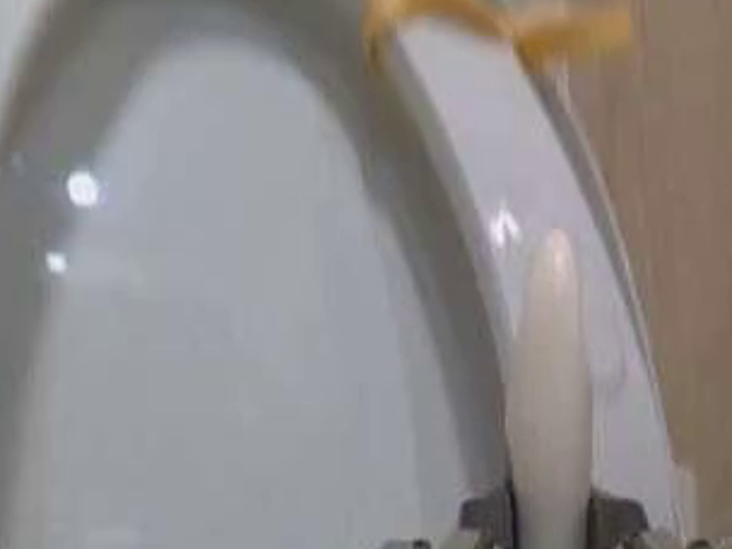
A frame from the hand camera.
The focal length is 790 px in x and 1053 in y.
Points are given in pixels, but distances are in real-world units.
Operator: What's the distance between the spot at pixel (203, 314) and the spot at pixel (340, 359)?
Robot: roughly 6.2 cm
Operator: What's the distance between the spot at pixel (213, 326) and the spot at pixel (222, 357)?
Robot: roughly 1.1 cm
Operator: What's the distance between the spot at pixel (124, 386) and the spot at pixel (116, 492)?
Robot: roughly 3.1 cm
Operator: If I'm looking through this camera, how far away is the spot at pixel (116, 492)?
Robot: roughly 30.6 cm
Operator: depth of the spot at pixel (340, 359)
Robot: roughly 36.9 cm
